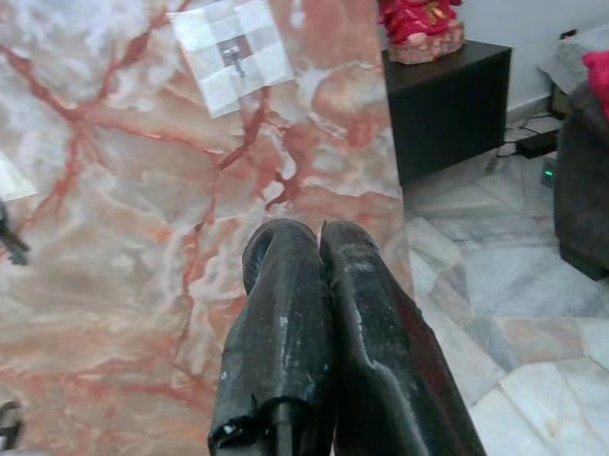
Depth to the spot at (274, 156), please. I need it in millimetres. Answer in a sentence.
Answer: The spot at (274, 156) sits 474 mm from the camera.
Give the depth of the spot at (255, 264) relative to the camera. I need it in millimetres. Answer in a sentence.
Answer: The spot at (255, 264) is at a depth of 83 mm.
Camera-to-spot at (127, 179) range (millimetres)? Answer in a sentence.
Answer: As far as I can tell, the spot at (127, 179) is 432 mm from the camera.
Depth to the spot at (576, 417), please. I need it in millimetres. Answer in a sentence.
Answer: The spot at (576, 417) lies at roughly 861 mm from the camera.
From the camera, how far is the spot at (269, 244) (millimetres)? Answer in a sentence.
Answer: From where the picture was taken, the spot at (269, 244) is about 82 mm away.
